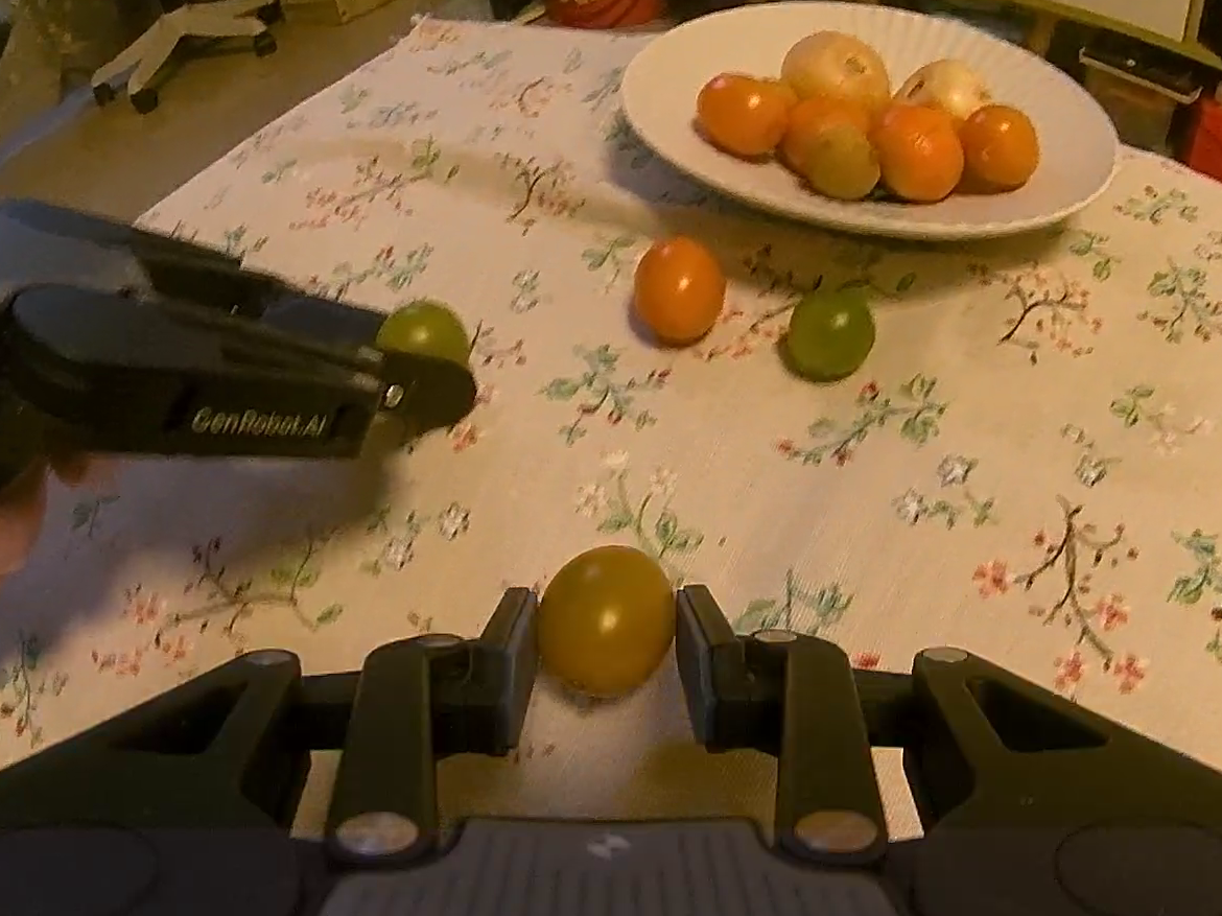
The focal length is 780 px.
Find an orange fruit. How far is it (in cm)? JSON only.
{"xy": [921, 158], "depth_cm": 25.6}
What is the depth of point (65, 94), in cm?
157.6
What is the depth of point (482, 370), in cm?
25.7
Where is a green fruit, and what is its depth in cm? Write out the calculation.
Pixel: (828, 342)
Endpoints: (825, 290), (833, 380)
Apparent size = √((833 − 825)² + (380 − 290)²) = 90 px
Actual size ≈ 2.8 cm
Depth = focal length × actual size ÷ apparent size = 780 × 2.8 ÷ 90 = 24.3 cm
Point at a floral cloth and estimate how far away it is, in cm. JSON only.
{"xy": [1135, 454], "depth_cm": 19.5}
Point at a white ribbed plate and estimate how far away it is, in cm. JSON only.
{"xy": [747, 40], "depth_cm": 34.4}
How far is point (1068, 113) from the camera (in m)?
0.276
